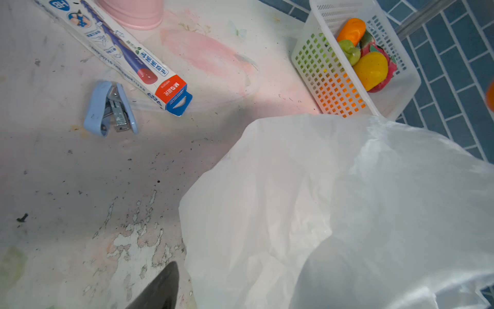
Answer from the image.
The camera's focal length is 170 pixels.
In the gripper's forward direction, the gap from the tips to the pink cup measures 0.244 metres.
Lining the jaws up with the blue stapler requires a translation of 0.158 metres left and 0.057 metres up.
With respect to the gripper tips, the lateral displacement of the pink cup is 0.145 metres left.
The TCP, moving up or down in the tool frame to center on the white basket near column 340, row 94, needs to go 0.050 metres up.
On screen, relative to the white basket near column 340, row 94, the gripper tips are lower.
